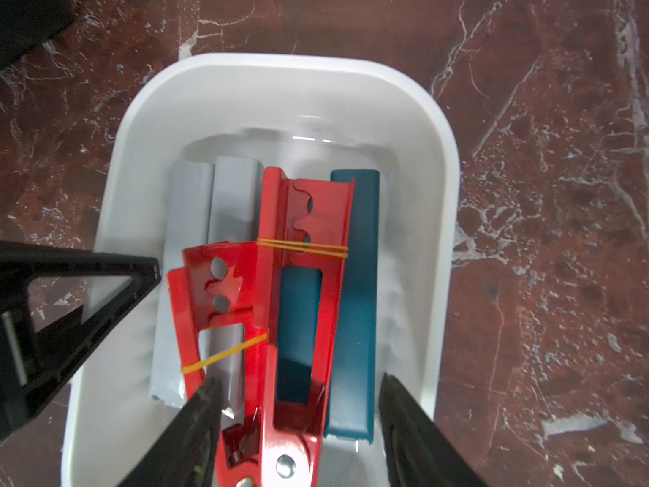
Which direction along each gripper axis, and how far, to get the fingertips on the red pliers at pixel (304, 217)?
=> right: 0.001 m, up: 0.030 m and forward: 0.068 m
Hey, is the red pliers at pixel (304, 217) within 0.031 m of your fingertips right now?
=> no
